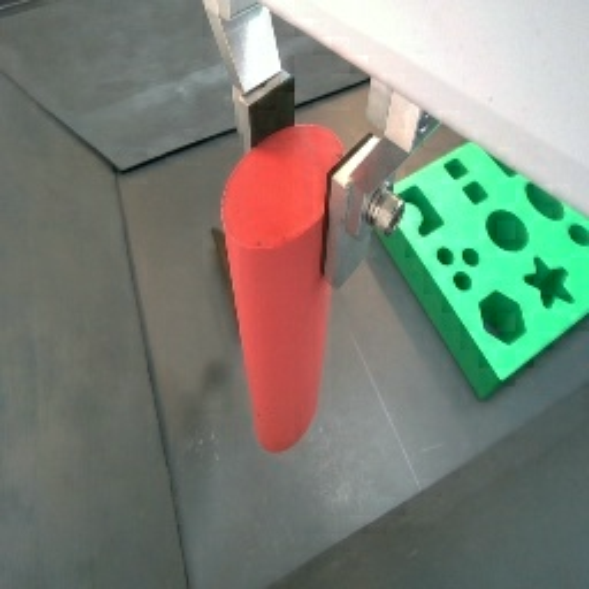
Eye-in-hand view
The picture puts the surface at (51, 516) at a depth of three hundred four millimetres.
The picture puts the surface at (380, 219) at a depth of one hundred seven millimetres.
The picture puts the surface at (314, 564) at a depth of three hundred fifty-two millimetres.
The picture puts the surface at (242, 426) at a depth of four hundred nineteen millimetres.
